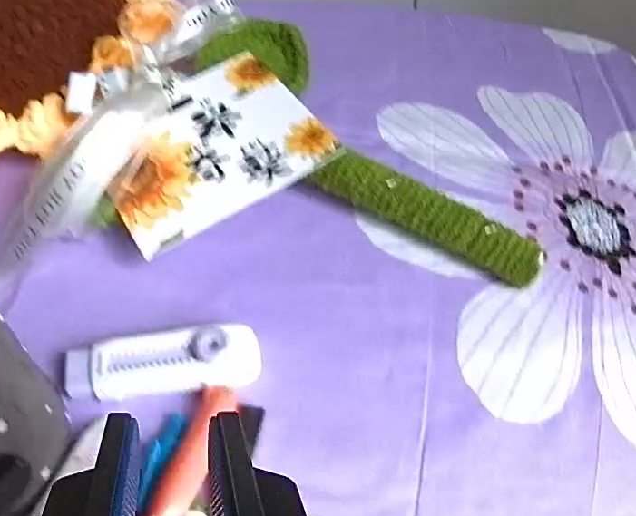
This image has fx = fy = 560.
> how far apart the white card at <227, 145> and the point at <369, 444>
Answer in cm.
About 15.6 centimeters.
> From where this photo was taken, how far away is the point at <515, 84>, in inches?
The depth is 14.3 inches.
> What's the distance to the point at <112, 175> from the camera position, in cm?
24.4 centimeters.
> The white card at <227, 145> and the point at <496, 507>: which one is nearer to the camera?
I'd say the point at <496, 507>.
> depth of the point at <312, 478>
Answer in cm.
About 20.1 centimeters from the camera.
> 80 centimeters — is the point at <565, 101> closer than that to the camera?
yes
